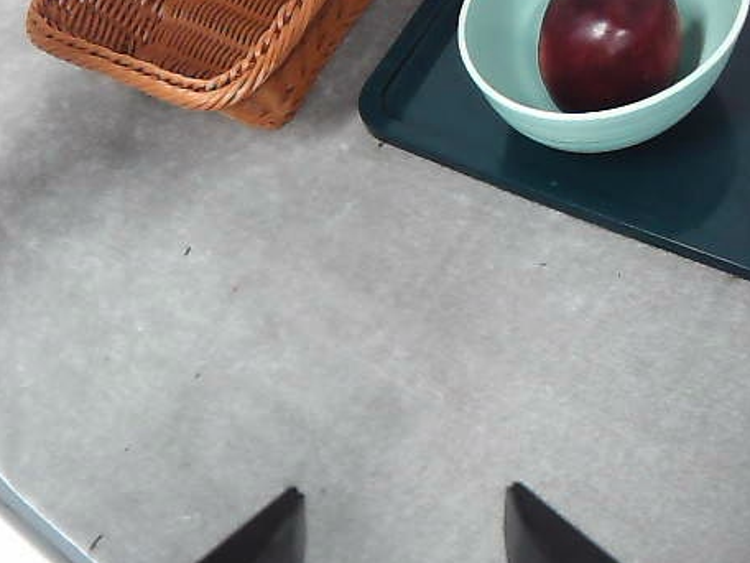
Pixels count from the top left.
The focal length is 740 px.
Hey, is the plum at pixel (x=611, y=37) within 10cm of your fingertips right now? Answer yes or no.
No.

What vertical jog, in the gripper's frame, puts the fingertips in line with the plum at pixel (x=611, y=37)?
7.4cm up.

